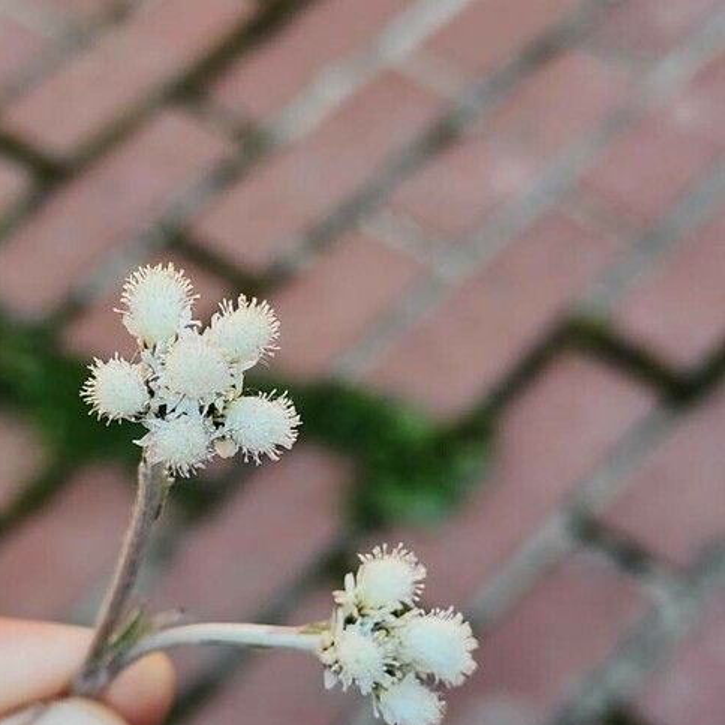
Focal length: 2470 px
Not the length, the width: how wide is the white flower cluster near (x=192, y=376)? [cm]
around 2.4 centimeters
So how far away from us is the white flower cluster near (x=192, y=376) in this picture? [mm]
around 260 millimeters
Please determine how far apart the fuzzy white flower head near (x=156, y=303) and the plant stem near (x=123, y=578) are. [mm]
around 41 millimeters
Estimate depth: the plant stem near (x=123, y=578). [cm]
around 29.1 centimeters
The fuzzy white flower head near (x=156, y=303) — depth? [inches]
around 10.4 inches
